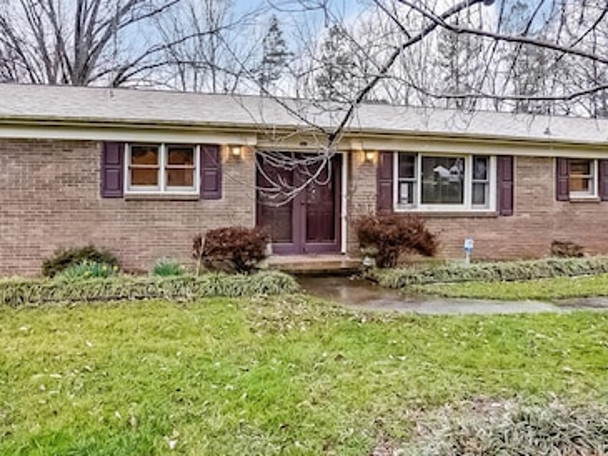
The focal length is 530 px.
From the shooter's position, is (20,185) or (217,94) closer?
(20,185)

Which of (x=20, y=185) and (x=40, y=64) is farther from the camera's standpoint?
(x=40, y=64)

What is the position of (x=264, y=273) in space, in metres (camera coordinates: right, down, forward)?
(-0.68, 0.75, 8.87)

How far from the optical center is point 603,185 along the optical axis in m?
13.6

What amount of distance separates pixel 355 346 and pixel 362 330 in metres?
0.70

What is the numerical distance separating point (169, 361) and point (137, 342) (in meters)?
0.80

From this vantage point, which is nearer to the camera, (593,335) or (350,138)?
(593,335)

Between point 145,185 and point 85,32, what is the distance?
11474 mm

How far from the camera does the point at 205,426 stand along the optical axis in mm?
3669

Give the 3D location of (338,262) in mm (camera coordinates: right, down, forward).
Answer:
(703, 698, 11287)

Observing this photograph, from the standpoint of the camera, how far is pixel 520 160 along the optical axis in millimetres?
12717

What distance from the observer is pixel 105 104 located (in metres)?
10.7

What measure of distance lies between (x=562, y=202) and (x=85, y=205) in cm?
1081

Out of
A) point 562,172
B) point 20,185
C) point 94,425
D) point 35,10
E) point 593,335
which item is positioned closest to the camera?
point 94,425

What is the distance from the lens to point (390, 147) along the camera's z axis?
11.4 metres

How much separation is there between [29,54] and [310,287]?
623 inches

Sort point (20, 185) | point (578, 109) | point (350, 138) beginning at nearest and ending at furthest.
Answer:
1. point (20, 185)
2. point (350, 138)
3. point (578, 109)

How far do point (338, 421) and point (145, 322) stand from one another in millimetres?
3449

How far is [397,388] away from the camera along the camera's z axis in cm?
447

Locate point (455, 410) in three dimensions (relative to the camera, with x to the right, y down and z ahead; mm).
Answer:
(1075, 1303, 3991)

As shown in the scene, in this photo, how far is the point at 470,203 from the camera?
1253cm

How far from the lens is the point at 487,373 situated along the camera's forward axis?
493 centimetres

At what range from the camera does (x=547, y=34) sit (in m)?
4.48
